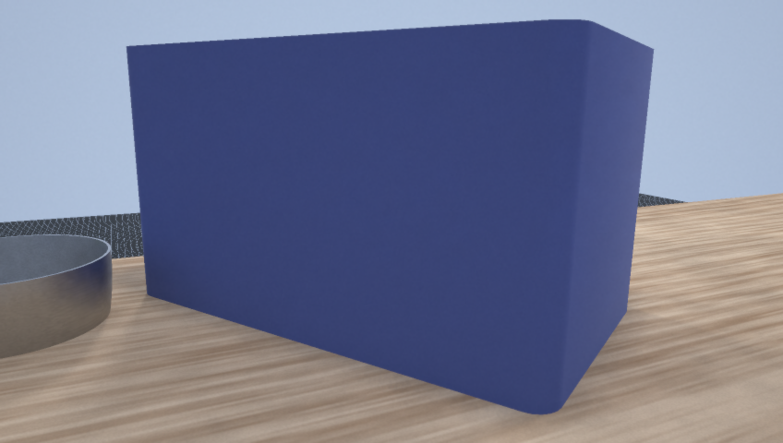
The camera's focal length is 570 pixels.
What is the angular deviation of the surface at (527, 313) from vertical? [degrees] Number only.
0
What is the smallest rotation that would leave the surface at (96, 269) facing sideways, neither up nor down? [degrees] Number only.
1
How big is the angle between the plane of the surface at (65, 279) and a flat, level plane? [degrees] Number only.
89
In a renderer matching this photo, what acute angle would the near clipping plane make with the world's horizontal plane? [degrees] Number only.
78
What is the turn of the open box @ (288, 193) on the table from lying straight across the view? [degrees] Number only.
33
